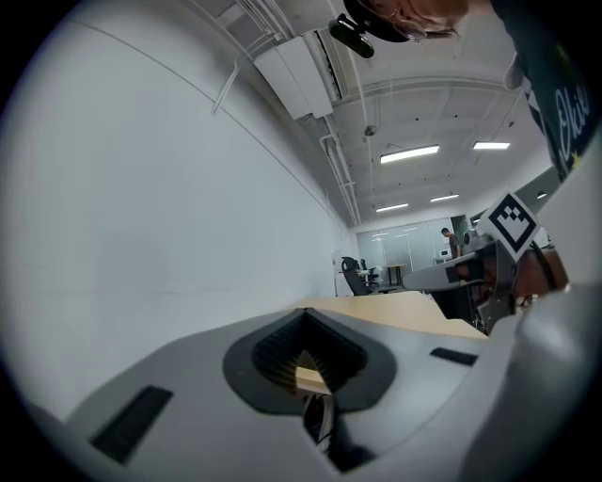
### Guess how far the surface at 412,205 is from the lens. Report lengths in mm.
Its depth is about 4633 mm.

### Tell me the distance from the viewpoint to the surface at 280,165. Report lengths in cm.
Looks like 132.5 cm.

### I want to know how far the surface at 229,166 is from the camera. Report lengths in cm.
Roughly 74.6 cm.

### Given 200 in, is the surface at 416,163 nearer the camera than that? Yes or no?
yes

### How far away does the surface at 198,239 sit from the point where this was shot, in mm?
546 mm, roughly.

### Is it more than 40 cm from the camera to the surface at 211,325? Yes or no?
yes

